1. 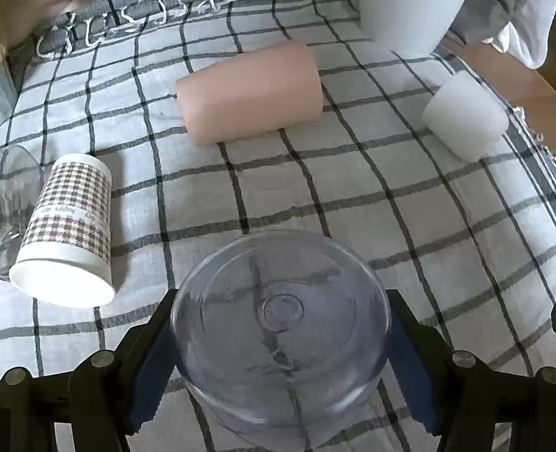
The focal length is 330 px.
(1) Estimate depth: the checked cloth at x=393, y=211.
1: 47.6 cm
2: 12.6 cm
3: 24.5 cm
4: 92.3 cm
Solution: 3: 24.5 cm
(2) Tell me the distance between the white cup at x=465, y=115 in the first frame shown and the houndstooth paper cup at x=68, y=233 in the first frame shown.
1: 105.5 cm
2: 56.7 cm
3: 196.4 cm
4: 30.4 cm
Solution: 4: 30.4 cm
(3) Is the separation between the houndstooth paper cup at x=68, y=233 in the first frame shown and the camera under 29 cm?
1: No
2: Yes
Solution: 2: Yes
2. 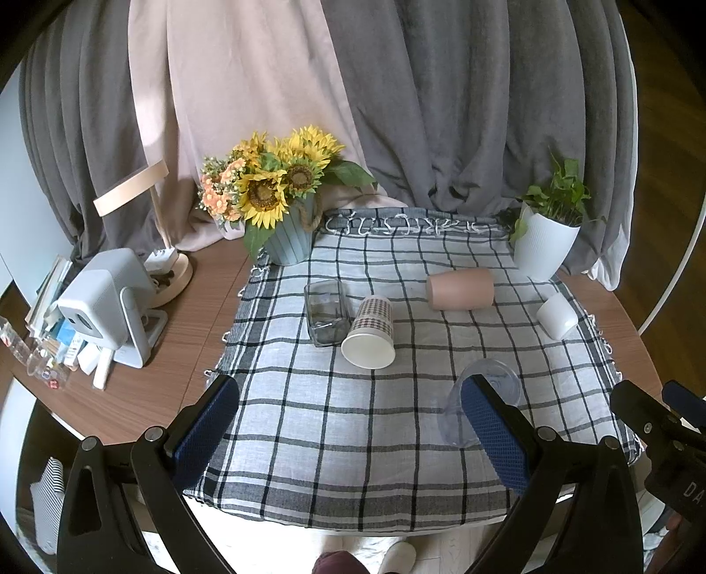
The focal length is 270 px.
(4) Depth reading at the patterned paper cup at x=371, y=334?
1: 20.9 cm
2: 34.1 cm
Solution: 2: 34.1 cm
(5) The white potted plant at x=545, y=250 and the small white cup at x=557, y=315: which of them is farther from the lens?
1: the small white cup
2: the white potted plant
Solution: 2: the white potted plant
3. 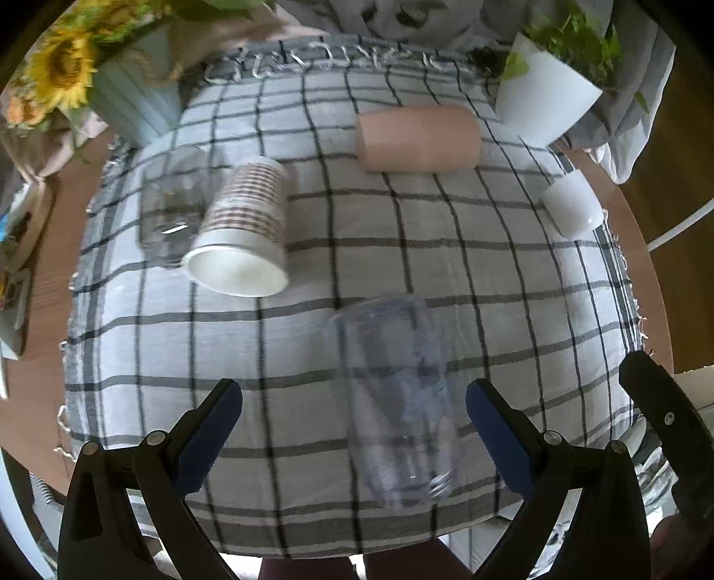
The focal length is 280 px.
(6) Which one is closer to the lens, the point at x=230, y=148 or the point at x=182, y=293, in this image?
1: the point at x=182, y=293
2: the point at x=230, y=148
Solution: 1: the point at x=182, y=293
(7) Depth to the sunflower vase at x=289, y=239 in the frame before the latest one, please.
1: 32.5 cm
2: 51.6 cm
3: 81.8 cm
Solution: 2: 51.6 cm
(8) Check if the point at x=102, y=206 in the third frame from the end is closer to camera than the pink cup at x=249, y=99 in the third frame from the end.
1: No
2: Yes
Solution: 2: Yes
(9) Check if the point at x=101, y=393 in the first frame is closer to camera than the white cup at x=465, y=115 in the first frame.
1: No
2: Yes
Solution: 2: Yes
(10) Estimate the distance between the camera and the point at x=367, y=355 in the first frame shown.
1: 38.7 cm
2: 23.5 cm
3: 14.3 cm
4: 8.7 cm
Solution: 4: 8.7 cm
